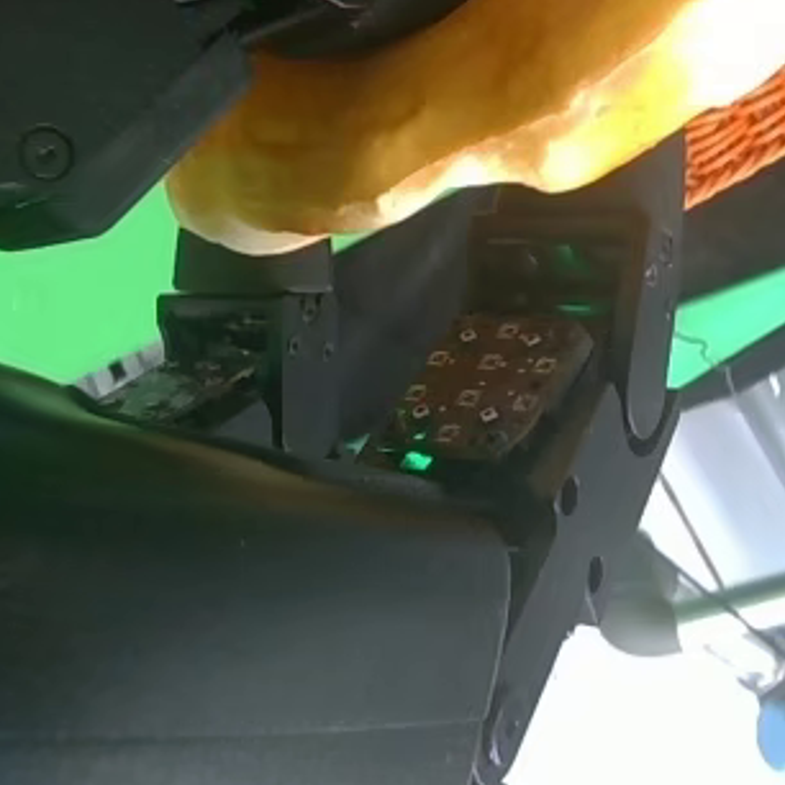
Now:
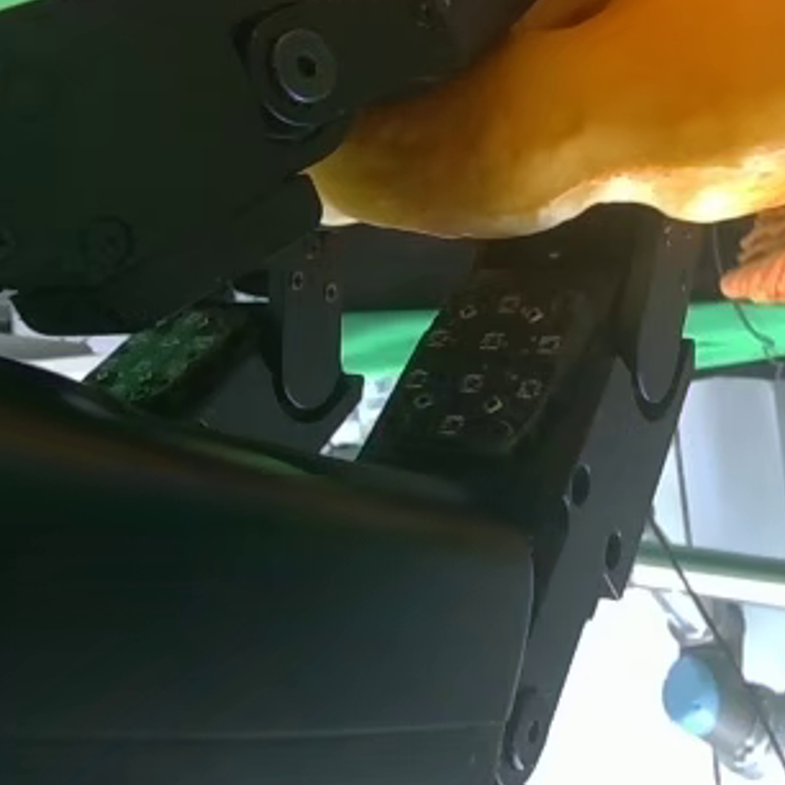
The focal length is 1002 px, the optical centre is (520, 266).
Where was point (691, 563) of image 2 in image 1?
[737, 600]
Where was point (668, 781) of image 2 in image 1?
out of view
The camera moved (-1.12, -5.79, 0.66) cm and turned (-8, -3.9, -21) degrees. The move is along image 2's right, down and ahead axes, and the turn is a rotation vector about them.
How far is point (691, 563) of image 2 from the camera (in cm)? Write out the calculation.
Same point in image 1: (737, 600)
Lens distortion: small
With the camera's turn undone = (737, 600) rotated by (8, 3.9, 21) degrees = (691, 522)
Disparity in y = 522 - 563 = -41 px
Pixels from centre = 522 - 266 = 256 px
Depth = (focal length * move down - pixels from centre * move ahead) / disparity = (1002 * (-5.79) - 256 * 0.66) / (-41) = (-5801.58 - 168.96) / (-41) = -5970.54 / (-41) = 145.6 cm
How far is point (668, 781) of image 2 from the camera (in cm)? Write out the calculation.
Same point in image 1: out of view, so can't triangulate
Depth by eye ≈ 191.1 cm
